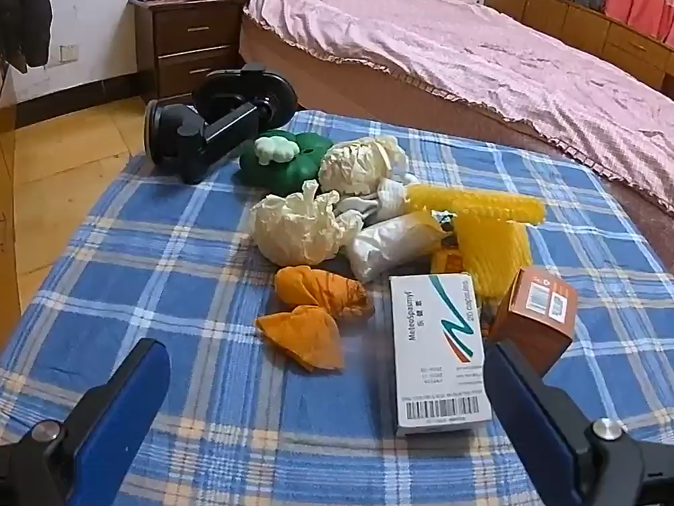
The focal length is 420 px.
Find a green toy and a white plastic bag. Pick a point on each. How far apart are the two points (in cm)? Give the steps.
Green toy: at (283, 180), depth ≈ 33.8 cm
White plastic bag: at (298, 229), depth ≈ 26.1 cm
Offset across the image ≈ 4.4 cm
Depth offset = 33.8 - 26.1 = 7.7 cm
Straight-line distance = sqrt(offset across the image^2 + depth offset^2) = sqrt(4.4^2 + 7.7^2) = 8.9 cm
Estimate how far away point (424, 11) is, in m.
1.80
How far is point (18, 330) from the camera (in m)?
0.21
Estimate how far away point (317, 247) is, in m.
0.27
